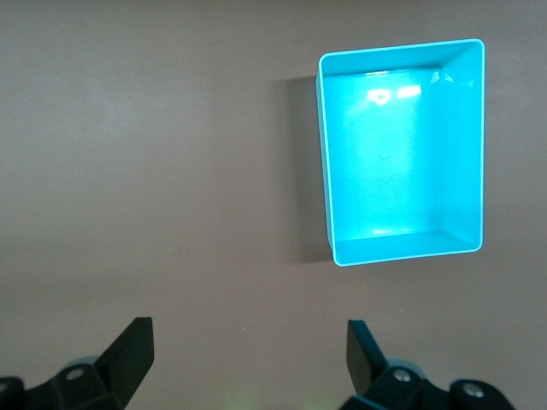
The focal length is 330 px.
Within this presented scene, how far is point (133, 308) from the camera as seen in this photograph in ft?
2.081

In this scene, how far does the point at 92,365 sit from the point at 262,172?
0.499 meters

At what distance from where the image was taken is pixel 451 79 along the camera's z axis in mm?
548

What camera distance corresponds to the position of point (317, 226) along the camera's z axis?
0.617 m

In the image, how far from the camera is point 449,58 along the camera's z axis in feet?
1.744

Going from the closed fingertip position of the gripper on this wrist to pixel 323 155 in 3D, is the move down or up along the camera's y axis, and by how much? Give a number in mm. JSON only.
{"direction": "up", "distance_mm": 146}

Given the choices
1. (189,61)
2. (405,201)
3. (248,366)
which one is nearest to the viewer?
(189,61)

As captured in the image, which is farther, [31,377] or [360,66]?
[31,377]

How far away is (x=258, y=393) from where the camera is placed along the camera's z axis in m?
0.674

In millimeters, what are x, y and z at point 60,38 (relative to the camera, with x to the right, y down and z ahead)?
(-361, -281, 549)

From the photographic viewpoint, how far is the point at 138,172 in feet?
1.937

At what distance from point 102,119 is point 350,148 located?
1.441 feet

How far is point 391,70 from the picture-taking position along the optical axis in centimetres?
57.3

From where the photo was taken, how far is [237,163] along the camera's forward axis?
593 mm

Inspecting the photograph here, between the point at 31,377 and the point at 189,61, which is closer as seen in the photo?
the point at 189,61

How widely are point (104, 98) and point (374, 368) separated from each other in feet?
2.004

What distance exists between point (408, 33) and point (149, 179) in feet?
1.700

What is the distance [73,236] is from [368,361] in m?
0.639

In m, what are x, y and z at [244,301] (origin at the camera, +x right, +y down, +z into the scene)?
(-0.059, 0.185, 0.638)

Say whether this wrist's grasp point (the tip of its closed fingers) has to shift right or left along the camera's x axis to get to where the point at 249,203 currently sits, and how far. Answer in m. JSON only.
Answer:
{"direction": "left", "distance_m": 0.036}

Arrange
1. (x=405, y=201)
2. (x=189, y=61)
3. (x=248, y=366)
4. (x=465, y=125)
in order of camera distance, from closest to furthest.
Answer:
1. (x=465, y=125)
2. (x=189, y=61)
3. (x=405, y=201)
4. (x=248, y=366)

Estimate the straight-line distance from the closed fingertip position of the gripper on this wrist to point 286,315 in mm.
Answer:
507

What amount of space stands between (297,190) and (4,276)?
22.56 inches

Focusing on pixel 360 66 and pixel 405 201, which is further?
pixel 405 201

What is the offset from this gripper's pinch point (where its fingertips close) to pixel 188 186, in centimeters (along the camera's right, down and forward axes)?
(-14.7, -9.5, 43.4)

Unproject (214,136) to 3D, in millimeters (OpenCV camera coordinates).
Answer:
(-107, -124, 583)

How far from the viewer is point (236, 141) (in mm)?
586
